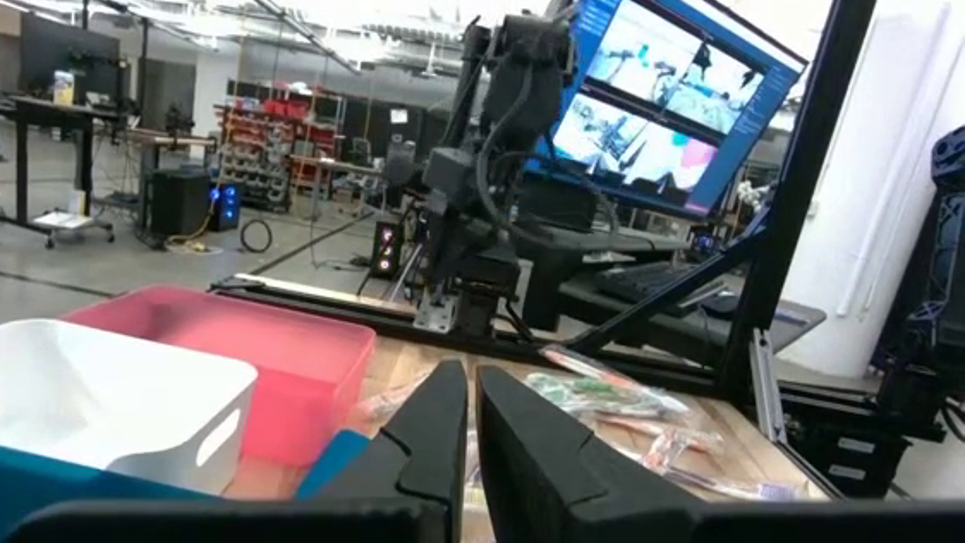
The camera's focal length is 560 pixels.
- I need to point straight at the white bin at (103, 401). How much left/right, how much up/down?
[1] 230 mm to the right, 148 mm down [2] 230 mm to the left, 148 mm up [3] 230 mm to the left, 148 mm down [4] 230 mm to the right, 148 mm up
- [3]
- Along the line the hand is pointing, how far ahead of the fingertips does the white bin at (103, 401) lie?
[1] 39 mm [2] 129 mm [3] 235 mm [4] 71 mm
- [3]
